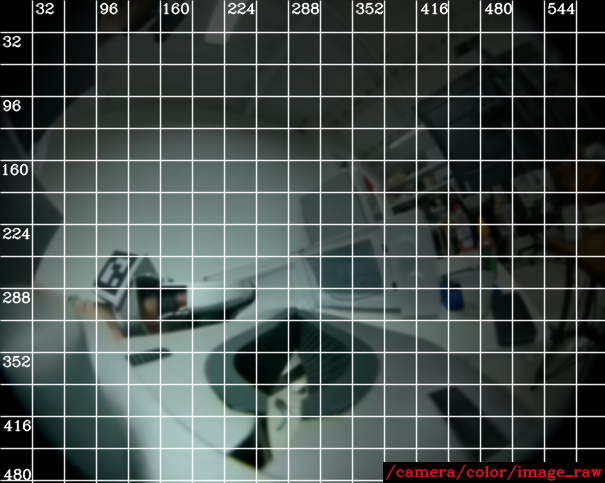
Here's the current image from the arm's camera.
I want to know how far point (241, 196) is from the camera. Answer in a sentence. Point (241, 196) has a depth from the camera of 3.7 feet.
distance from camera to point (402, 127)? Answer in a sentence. Point (402, 127) sits 7.9 feet from the camera.
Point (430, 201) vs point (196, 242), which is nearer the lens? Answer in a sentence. From the camera's viewpoint, the closer of point (430, 201) and point (196, 242) is point (196, 242).
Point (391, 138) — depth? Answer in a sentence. Point (391, 138) sits 9.0 feet from the camera.
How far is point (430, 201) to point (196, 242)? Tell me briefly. Straight-line distance, point (430, 201) to point (196, 242): 13.3 feet.
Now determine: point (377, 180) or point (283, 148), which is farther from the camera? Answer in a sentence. In terms of distance to the camera, between point (377, 180) and point (283, 148) the larger belongs to point (377, 180).
